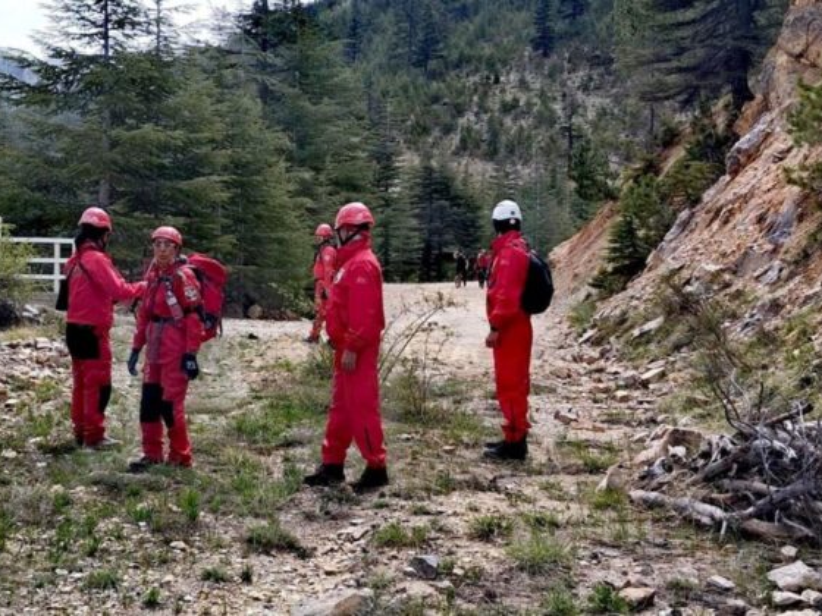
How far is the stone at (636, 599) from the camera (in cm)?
387.1
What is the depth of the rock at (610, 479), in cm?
569.9
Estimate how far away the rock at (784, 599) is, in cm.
375.2
